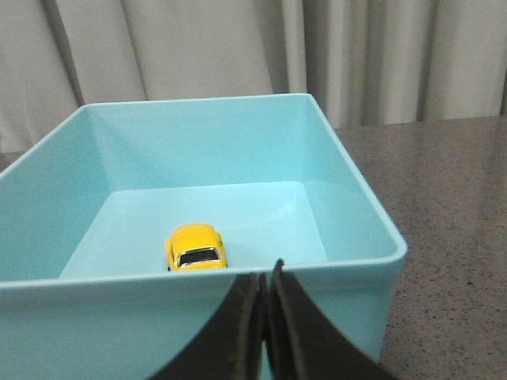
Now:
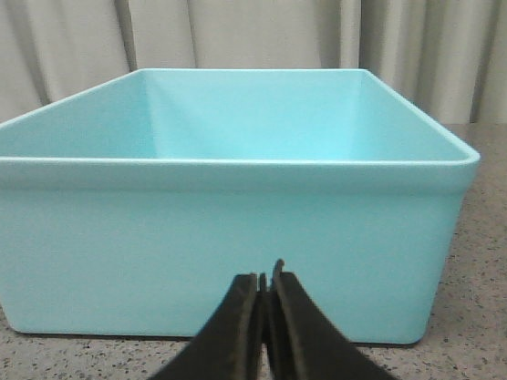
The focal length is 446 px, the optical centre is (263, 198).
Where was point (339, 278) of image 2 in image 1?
hidden
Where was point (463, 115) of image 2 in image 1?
[410, 111]
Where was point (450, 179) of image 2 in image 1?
[383, 275]
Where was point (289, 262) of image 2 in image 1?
hidden
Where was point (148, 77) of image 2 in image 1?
[93, 115]
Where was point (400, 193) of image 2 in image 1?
[338, 289]
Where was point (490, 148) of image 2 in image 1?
[434, 153]
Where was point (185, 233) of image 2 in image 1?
[137, 338]
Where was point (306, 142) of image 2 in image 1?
[259, 165]
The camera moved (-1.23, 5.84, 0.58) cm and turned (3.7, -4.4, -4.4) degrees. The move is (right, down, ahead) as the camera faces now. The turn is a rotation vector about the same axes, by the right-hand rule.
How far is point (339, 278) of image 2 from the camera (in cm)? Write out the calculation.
In image 1: hidden, so can't triangulate
Estimated depth ~ 21.1 cm
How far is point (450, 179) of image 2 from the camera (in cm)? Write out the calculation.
In image 1: (383, 275)
Lens distortion: small
Corrected for the turn = (383, 275) rotated by (-3.7, 4.4, 4.4) degrees = (415, 318)
Shift in y = 318 - 179 = 139 px
Pixels from centre = 318 - 198 = 120 px
Depth = (focal length * move down - pixels from centre * move ahead) / shift = (446 * 5.84 - 120 * 0.58) / 139 = (2604.64 - 69.6) / 139 = 2535.04 / 139 = 18.2 cm
